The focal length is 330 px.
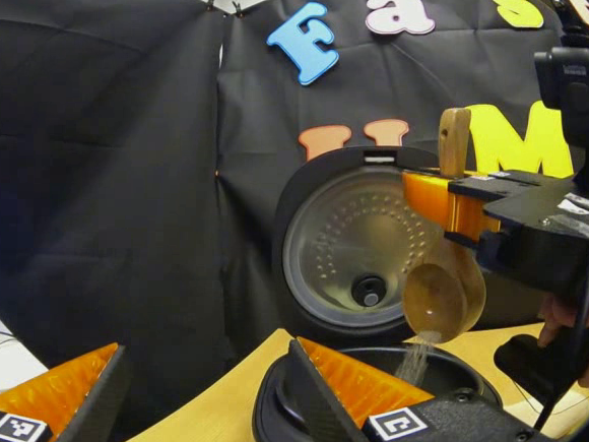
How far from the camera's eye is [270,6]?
1.001 metres

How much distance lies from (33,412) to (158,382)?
963mm

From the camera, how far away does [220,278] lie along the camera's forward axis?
1.004 meters

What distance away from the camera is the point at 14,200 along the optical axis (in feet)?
1.729

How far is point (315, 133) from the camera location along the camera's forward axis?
0.938 m

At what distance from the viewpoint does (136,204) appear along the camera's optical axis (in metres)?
0.796

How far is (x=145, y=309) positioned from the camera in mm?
809

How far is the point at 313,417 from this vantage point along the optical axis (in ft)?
0.341

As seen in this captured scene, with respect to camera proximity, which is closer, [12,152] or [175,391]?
[12,152]

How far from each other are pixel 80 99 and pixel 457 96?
986 millimetres

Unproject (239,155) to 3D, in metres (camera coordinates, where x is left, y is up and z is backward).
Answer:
(0.171, 0.234, -0.993)

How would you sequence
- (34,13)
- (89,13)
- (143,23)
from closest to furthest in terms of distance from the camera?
1. (34,13)
2. (89,13)
3. (143,23)

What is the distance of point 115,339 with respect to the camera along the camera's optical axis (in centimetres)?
73.6

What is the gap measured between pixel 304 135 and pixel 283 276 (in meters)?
0.705

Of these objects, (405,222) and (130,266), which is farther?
(130,266)

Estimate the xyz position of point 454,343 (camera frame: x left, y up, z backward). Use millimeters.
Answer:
(-403, -323, -653)

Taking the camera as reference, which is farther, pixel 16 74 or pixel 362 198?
pixel 16 74

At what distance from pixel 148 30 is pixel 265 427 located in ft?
3.671

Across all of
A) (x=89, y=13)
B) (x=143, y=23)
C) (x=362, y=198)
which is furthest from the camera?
(x=143, y=23)

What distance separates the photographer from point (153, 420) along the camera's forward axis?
0.782 metres

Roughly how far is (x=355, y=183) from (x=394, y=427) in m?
0.266

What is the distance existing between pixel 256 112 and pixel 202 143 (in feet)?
0.709

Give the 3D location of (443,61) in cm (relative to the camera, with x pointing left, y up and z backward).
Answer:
(-45.1, 47.8, -73.0)
